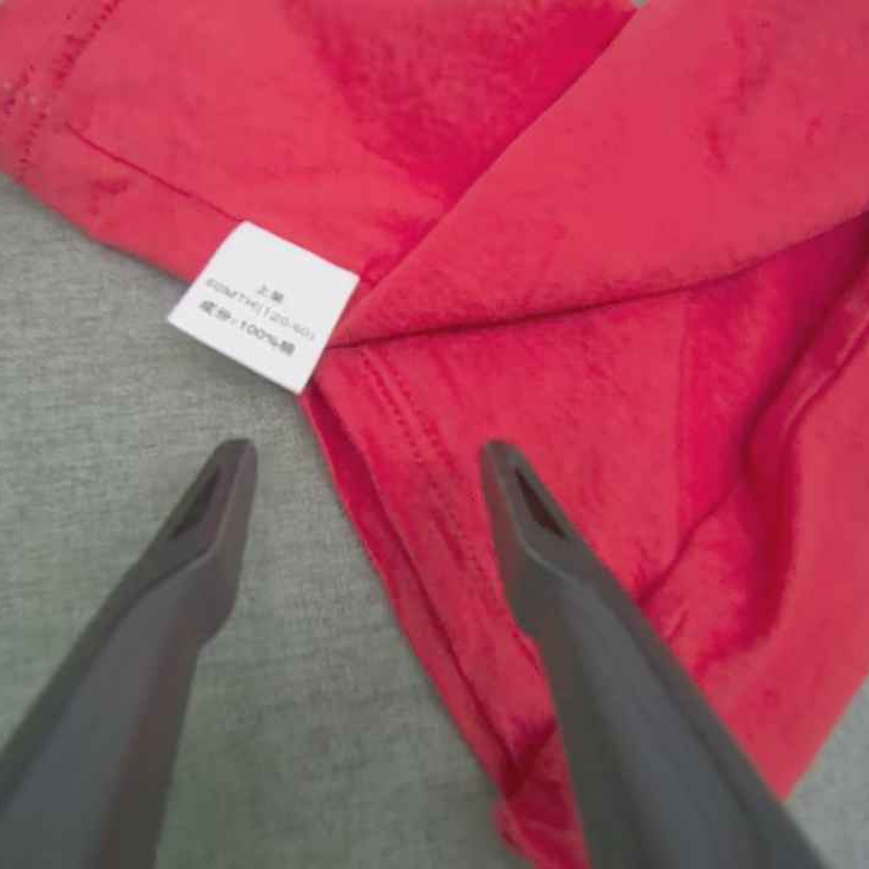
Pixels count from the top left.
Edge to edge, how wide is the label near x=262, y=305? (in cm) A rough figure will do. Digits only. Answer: 3
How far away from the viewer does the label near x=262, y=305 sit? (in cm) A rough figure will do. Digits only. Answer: 11
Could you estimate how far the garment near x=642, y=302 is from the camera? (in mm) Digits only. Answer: 135
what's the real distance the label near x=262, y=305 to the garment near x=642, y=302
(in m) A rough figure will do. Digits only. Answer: 0.09
